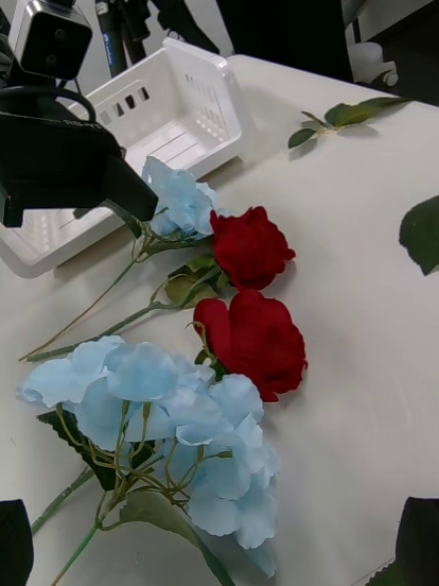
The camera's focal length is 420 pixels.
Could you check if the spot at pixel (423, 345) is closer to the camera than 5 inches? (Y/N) N
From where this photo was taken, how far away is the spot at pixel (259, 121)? about 24.6 inches
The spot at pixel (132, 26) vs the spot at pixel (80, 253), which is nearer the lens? the spot at pixel (80, 253)
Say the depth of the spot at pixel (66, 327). about 18.6 inches
